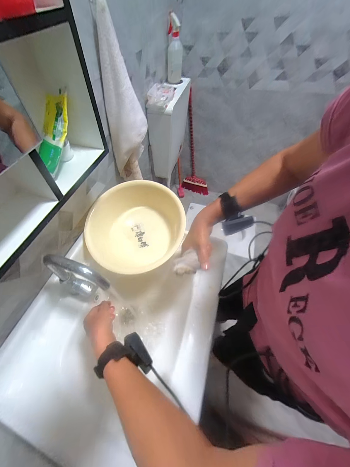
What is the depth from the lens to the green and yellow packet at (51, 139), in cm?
38.7
